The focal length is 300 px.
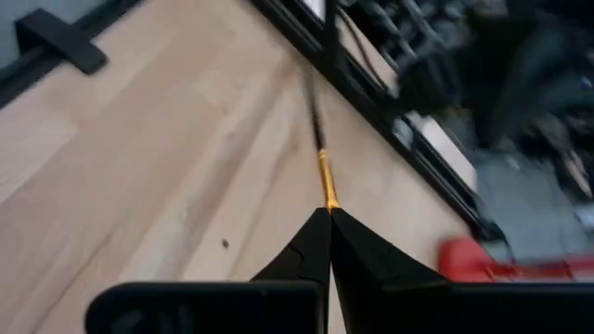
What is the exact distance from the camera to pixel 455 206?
0.610 m

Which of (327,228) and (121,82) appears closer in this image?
(327,228)

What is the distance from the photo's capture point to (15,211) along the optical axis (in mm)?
198

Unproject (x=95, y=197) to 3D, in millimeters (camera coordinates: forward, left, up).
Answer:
(229, 156, -22)

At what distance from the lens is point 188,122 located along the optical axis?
293mm

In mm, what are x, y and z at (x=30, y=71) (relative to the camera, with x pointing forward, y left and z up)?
(221, 200, 72)

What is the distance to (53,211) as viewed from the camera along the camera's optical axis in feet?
0.692

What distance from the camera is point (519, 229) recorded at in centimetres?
292.0

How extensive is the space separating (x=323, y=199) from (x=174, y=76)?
0.220 meters

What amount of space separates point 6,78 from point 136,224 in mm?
137

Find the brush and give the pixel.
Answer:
(319, 139)

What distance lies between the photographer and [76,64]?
0.786 ft

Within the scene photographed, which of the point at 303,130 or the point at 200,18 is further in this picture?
the point at 303,130

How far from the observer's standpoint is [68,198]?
0.218m

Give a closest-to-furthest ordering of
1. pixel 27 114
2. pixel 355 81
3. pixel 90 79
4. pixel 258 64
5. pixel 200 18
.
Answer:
pixel 27 114, pixel 90 79, pixel 200 18, pixel 258 64, pixel 355 81

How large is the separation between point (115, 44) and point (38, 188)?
0.452ft

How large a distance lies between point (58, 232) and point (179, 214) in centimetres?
8.5

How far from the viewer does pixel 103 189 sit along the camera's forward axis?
234mm
